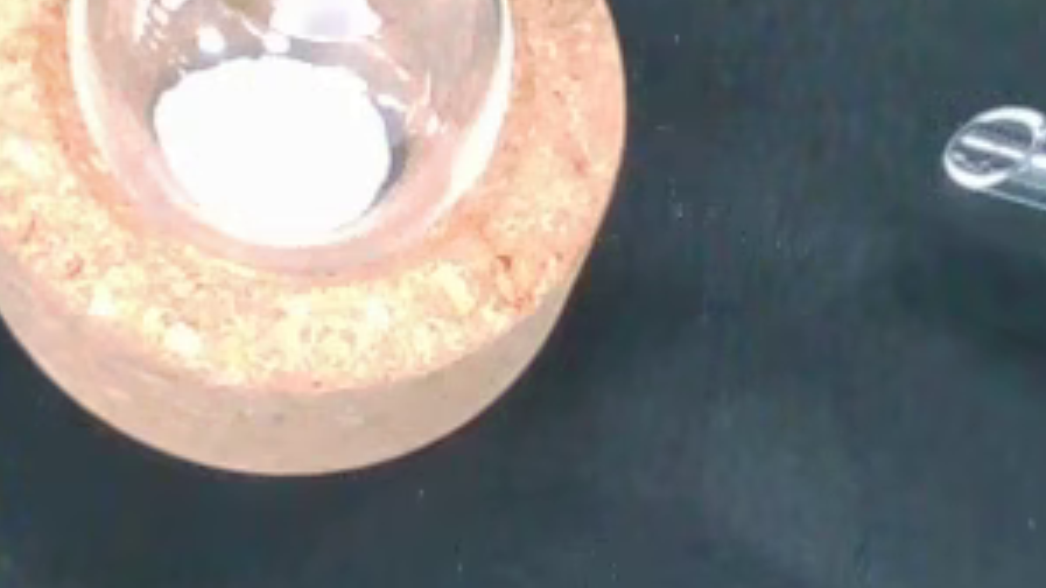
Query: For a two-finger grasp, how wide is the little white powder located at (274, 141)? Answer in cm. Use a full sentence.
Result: The true width of the little white powder located at (274, 141) is 2.3 cm.
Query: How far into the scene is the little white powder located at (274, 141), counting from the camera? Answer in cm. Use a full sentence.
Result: The estimated depth of the little white powder located at (274, 141) from the camera is 23.9 cm.
